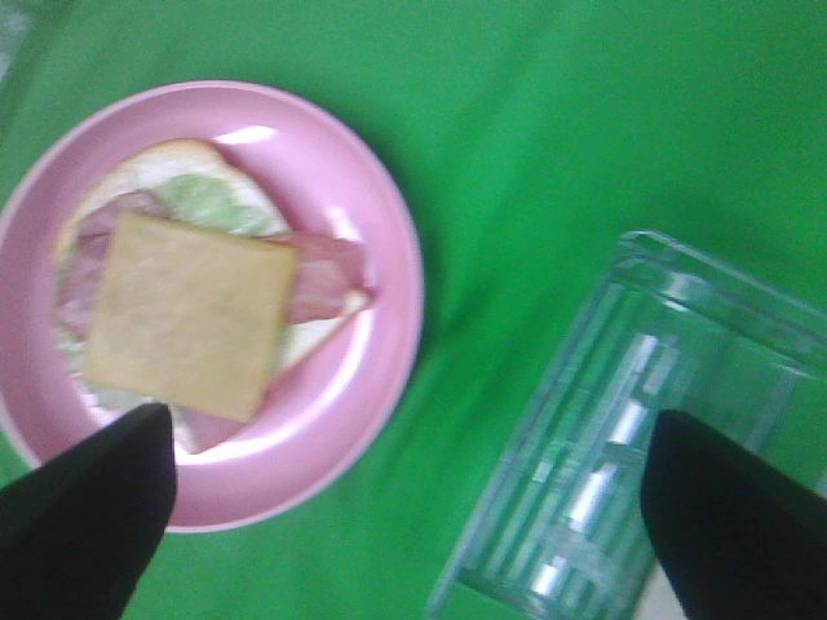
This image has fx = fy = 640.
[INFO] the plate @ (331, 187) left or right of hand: left
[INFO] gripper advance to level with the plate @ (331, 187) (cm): 21.9
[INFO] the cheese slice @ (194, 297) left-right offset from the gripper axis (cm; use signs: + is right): -9.8
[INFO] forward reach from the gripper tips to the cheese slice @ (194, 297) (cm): 17.9
